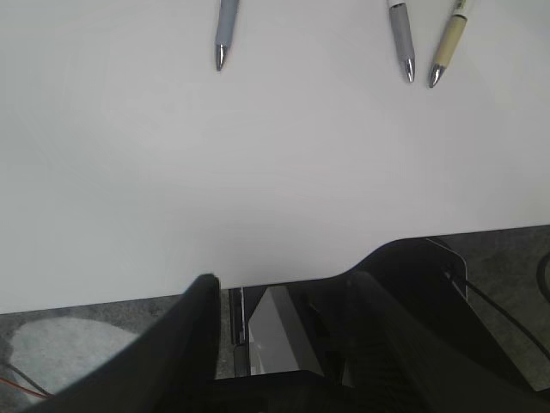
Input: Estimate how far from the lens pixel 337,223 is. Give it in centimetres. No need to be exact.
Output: 32 cm, roughly.
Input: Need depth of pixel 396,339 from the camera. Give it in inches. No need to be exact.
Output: 3 in.
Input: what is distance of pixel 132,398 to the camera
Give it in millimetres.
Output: I'd say 64 mm.
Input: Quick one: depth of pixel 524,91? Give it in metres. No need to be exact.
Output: The camera is 0.33 m from pixel 524,91.
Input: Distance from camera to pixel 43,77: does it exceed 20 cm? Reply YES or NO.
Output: YES
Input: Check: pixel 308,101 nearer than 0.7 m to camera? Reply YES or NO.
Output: YES
